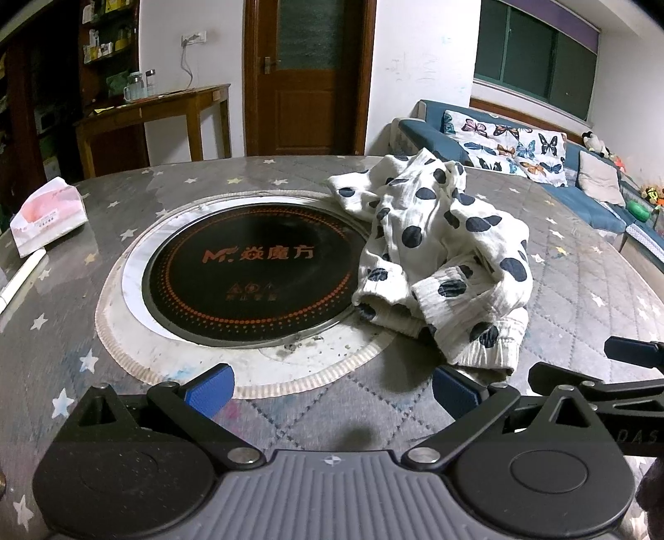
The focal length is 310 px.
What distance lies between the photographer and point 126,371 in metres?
0.179

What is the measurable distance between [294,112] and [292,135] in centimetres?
18.6

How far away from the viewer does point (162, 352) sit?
0.649 feet

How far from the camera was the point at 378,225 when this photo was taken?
29.9 centimetres

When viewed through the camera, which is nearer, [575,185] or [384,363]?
[384,363]

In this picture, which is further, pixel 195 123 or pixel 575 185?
pixel 575 185

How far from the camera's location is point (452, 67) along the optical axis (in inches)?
65.23

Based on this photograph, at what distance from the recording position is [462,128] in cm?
174.4

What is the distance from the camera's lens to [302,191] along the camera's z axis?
0.413 m

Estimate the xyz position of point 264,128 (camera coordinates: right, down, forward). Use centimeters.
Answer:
(-52.4, -124.1, 204.2)

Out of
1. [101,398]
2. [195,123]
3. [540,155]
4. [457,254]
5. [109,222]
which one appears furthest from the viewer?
[540,155]

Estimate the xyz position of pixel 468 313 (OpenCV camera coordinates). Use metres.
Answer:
(0.079, 0.012, 0.170)

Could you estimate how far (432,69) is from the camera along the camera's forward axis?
1.676 metres

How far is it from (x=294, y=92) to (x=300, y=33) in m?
0.501

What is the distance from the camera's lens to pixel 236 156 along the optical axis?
203.4 centimetres

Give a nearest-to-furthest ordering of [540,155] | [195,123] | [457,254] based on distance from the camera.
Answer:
[457,254], [195,123], [540,155]

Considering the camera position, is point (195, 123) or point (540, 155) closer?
point (195, 123)

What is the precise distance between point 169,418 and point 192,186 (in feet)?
1.465

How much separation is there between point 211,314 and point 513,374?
0.239m

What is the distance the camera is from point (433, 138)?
54.14 inches

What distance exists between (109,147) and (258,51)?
54.91 inches

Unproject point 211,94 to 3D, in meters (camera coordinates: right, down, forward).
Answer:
(-0.677, -1.094, 1.341)

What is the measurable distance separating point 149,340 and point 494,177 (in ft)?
2.177
